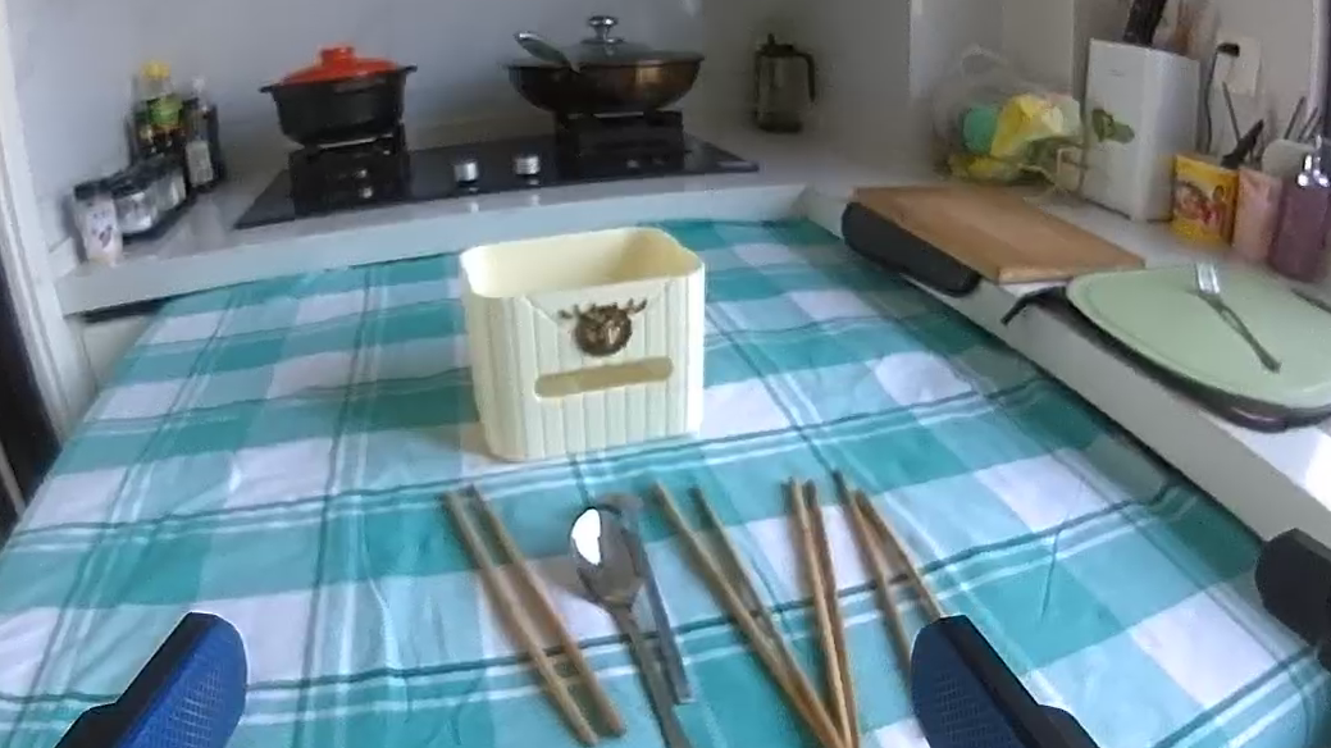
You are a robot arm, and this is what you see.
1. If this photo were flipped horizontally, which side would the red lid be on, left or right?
right
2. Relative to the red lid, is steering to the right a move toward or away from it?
away from
